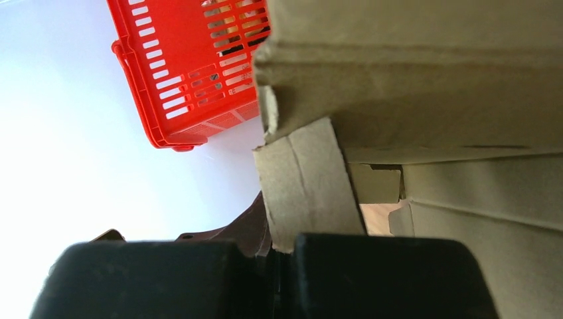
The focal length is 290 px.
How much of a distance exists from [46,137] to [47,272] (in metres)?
0.35

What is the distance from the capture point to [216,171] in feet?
2.44

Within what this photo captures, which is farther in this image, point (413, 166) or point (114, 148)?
point (114, 148)

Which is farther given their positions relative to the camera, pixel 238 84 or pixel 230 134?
pixel 230 134

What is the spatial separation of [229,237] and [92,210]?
807 millimetres

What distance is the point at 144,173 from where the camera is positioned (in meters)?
0.73

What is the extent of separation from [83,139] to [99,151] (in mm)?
49

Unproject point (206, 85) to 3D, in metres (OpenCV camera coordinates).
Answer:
(-0.106, -0.106, 0.418)

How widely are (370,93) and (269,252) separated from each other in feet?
0.15

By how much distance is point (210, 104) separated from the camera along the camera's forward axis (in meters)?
0.42

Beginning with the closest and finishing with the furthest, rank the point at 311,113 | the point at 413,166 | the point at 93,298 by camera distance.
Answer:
the point at 93,298, the point at 311,113, the point at 413,166

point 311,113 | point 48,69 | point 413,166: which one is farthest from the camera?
point 48,69

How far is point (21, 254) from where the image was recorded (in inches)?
28.58

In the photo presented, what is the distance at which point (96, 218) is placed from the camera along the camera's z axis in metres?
0.73

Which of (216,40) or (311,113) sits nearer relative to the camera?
(311,113)

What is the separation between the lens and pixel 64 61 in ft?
2.32

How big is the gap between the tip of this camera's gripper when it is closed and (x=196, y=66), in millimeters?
339

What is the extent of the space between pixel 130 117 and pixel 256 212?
2.396 ft

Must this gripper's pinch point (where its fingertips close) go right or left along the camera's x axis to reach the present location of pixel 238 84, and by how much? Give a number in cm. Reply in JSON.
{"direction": "left", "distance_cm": 5.4}

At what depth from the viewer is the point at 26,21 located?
69.5 centimetres

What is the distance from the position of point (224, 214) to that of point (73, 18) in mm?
618

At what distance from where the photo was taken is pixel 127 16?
404mm

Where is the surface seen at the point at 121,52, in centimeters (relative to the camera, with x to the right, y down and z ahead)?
(-22.4, -15.1, 40.3)

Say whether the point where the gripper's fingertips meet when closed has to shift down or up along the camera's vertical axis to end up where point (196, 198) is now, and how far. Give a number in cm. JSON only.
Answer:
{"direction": "down", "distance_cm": 8.8}

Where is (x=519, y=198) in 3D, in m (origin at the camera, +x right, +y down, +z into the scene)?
(0.086, 0.014, 0.100)

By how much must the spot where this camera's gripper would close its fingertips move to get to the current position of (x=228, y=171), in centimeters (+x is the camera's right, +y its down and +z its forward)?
(-12.4, 1.6, 59.4)

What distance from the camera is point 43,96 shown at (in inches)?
27.90
